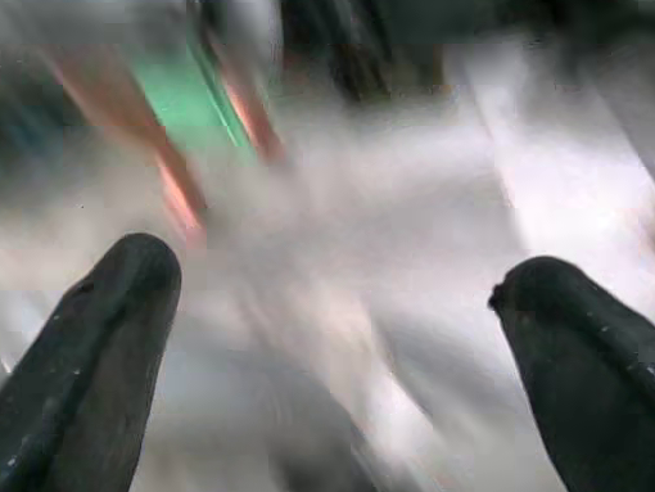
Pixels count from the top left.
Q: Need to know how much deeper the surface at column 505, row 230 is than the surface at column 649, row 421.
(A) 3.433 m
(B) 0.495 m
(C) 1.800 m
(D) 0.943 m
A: D
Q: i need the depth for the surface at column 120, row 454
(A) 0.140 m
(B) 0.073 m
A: B
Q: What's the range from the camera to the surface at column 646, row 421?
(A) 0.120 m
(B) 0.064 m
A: B
